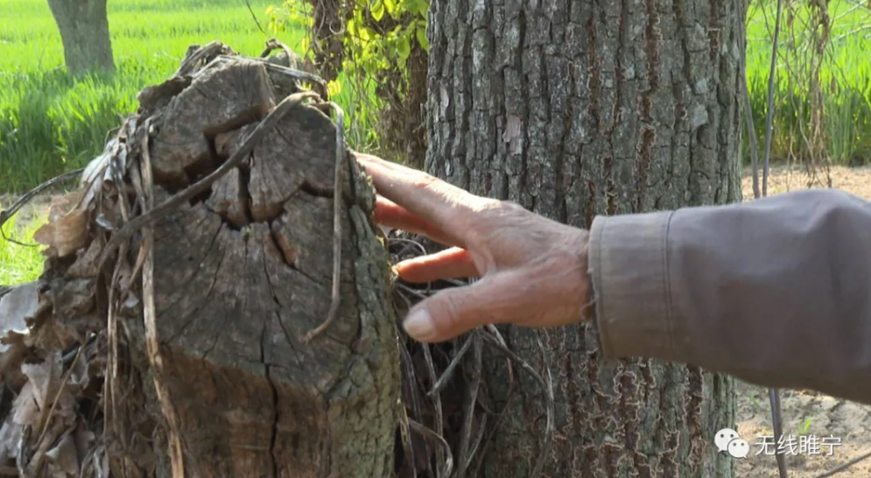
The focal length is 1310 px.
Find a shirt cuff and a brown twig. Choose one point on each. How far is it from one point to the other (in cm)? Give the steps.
Shirt cuff: pixel (631, 285), depth ~ 87.7 cm
Brown twig: pixel (335, 222), depth ~ 85.3 cm
Difference in the image plane ~ 20.1 cm
Depth difference = 87.7 - 85.3 = 2.4 cm
Straight-line distance = sqrt(difference in the image plane**2 + depth difference**2) = sqrt(20.1**2 + 2.4**2) = 20.2 cm
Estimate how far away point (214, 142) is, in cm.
87.6
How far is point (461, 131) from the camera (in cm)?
111.3
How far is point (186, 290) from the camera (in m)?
0.839
